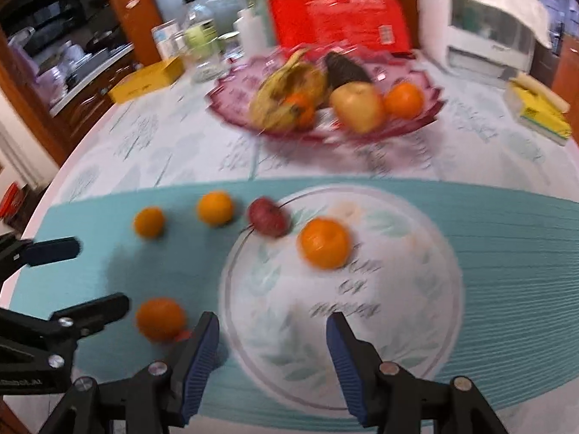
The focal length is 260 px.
**Judging by the image, how wide do you think the red fruit is? (Unit: mm)**
28

**Determine the length of the red fruit. (Unit: mm)**
39

**How far are the red fruit seen at column 268, row 217 and the white plate seen at column 413, row 340 from each other? (Unit: mm)**
150

**What depth does the camera see the red fruit at? (Unit: mm)**
210

**Say the depth of the white plate. (Unit: mm)**
166

